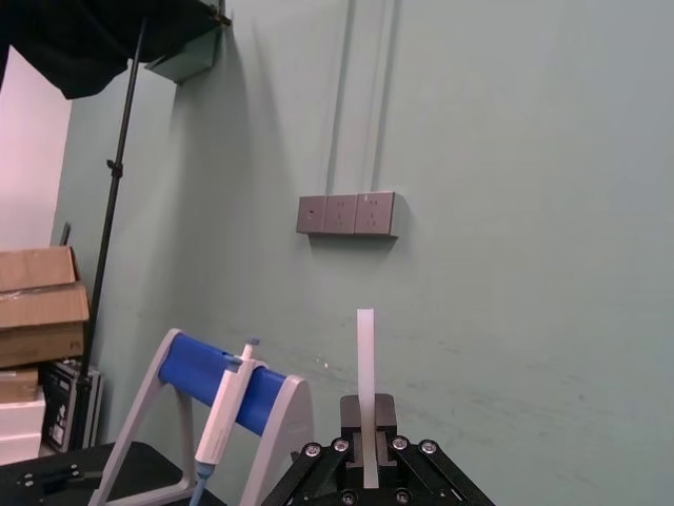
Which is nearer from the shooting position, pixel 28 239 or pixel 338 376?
pixel 338 376

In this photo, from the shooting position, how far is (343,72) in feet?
3.187

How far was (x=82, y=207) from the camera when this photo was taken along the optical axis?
2.020m

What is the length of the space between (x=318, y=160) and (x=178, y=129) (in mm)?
724

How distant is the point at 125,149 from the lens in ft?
5.602

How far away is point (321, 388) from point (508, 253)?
484mm

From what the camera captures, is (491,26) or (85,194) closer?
(491,26)

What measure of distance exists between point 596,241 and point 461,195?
233 mm

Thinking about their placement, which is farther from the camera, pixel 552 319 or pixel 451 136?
pixel 451 136

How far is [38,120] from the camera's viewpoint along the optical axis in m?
2.184

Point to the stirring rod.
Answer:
(365, 357)

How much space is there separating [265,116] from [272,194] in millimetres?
232

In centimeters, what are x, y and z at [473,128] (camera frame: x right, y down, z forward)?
(24.2, -24.1, 75.6)

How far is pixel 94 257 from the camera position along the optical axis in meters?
1.856

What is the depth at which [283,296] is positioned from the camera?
101.4cm

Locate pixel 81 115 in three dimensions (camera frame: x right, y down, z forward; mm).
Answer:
(-1372, -763, 2171)

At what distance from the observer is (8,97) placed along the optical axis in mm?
2094

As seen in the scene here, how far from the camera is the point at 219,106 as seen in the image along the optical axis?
1.294m
